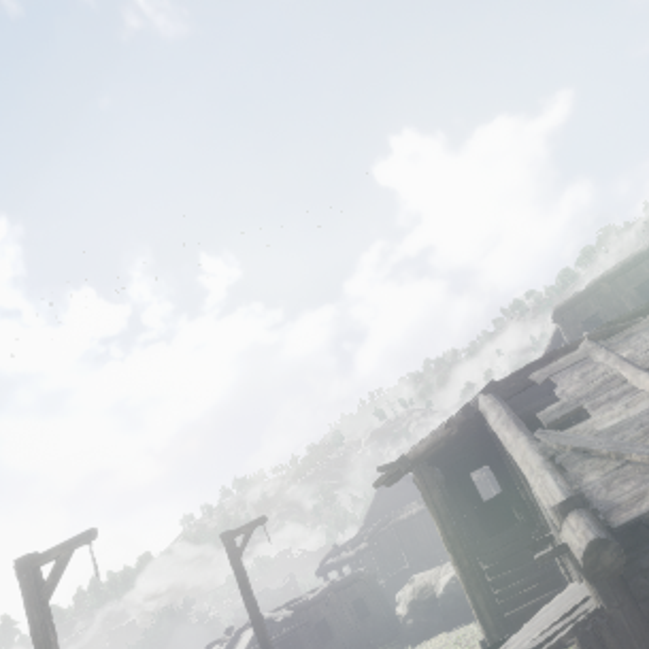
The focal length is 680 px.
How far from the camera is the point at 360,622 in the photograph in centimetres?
3391

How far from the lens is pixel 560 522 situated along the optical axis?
1009 centimetres

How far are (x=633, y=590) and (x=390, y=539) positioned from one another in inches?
1446

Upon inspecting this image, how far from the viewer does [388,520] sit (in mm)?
44579

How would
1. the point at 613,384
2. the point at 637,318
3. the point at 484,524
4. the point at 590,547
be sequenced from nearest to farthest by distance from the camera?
the point at 590,547
the point at 613,384
the point at 637,318
the point at 484,524

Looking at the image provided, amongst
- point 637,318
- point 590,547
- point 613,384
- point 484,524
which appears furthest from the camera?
point 484,524

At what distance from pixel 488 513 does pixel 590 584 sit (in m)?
11.9

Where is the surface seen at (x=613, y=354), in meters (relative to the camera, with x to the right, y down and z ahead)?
(5.89, 0.53, 13.87)

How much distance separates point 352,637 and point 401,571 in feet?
37.2

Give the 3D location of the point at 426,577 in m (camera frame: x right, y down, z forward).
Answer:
(4.38, 10.54, 30.28)

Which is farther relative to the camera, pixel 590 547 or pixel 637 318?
pixel 637 318

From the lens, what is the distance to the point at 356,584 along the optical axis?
115 feet

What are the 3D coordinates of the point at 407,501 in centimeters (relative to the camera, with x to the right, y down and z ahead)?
(617, 1264, 5181)

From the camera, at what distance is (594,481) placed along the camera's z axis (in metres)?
10.6

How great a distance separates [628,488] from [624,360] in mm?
4025

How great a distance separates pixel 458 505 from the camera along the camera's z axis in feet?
64.2

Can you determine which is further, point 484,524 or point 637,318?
point 484,524

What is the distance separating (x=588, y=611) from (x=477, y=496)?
38.7ft

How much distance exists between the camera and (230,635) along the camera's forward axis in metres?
36.6

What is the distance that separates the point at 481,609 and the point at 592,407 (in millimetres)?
4985

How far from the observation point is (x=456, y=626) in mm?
29028

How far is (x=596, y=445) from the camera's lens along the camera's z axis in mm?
11168
